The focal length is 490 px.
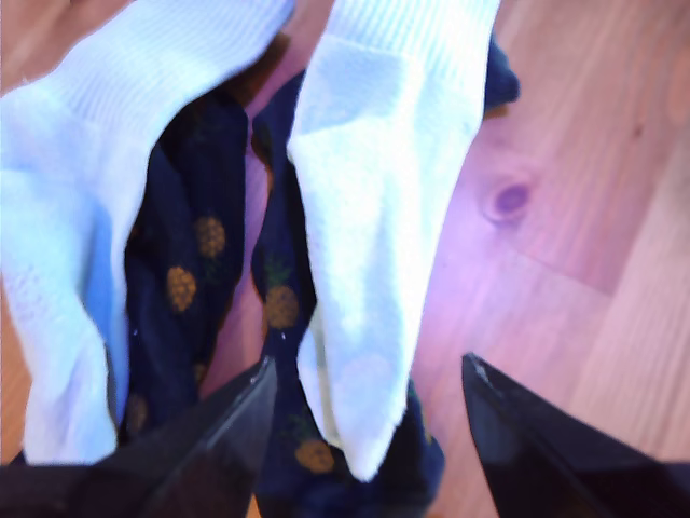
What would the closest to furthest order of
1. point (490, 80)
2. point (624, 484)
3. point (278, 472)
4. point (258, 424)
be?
point (624, 484), point (258, 424), point (278, 472), point (490, 80)

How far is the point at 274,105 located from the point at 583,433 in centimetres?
17.5

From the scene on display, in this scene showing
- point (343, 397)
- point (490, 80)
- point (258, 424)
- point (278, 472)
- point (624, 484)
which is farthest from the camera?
point (490, 80)

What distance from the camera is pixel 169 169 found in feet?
0.606

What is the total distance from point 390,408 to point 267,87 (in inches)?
5.93

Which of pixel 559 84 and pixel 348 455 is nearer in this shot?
pixel 348 455

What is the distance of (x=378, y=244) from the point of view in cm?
16.3

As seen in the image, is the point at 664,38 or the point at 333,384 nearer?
the point at 333,384

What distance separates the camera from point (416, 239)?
174 millimetres

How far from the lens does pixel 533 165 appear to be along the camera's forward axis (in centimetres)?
21.9

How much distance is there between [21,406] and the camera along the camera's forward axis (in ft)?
0.632

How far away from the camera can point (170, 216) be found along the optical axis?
0.179 metres

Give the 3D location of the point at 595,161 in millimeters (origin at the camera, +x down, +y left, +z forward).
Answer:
(-47, -109, 220)

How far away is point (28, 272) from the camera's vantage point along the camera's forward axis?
0.153 meters

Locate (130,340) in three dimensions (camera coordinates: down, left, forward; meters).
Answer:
(0.026, 0.077, 0.169)

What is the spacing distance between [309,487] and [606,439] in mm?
127

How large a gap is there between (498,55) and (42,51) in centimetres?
20.6

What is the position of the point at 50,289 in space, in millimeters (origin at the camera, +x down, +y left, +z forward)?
(8, 94, 152)

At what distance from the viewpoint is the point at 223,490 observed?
9.6cm

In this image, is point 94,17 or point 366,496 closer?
point 366,496

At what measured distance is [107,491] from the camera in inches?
2.42

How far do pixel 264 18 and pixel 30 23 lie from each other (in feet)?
0.379

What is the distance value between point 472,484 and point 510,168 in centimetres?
13.3
